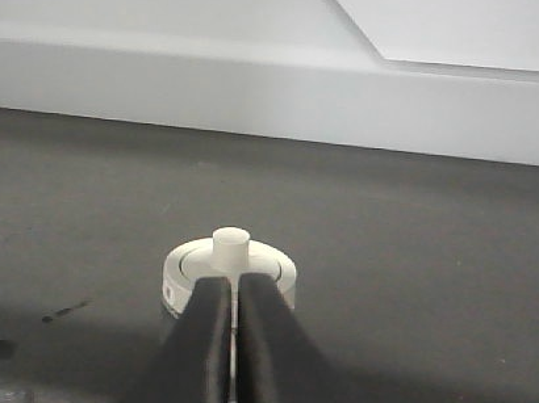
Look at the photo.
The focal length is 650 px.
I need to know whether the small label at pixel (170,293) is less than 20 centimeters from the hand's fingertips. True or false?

False

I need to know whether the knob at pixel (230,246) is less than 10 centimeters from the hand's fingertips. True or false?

False

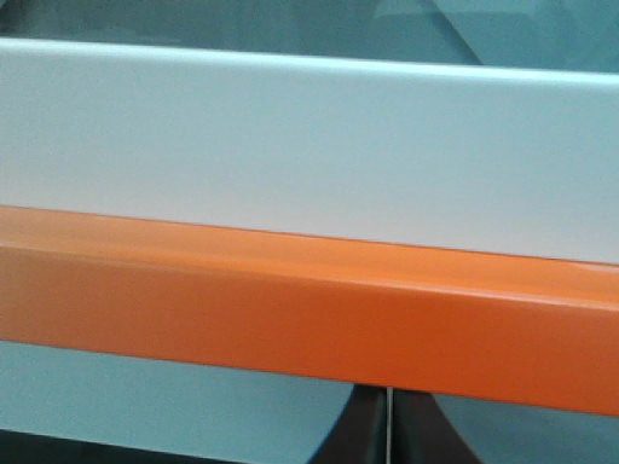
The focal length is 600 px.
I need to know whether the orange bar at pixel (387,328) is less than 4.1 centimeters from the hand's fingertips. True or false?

True

